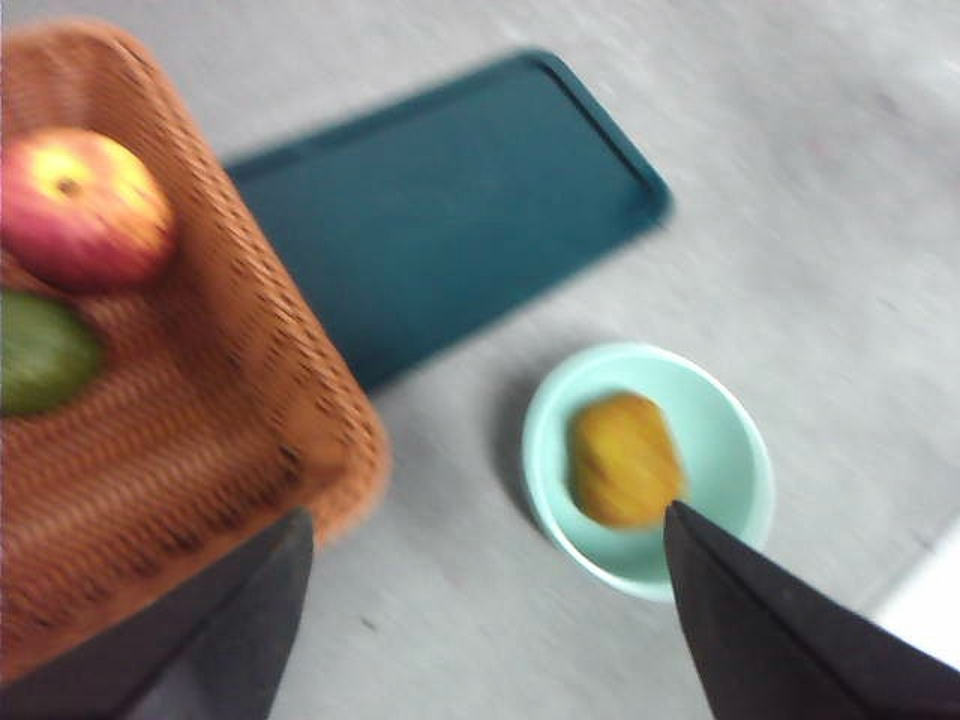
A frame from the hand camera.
Suppose the image is cut in two down the middle and only the left piece is saved. Is the part of the bowl at (717,441) in the saved piece?
no

Taking min over x of the image's centre point and the orange-yellow fruit at (627,476), which would be picked, the centre or the object?
the centre

For a narrow frame that holds only half the photo, left or right, which half should go in so the part of the wicker basket at (225,419) is included?
left

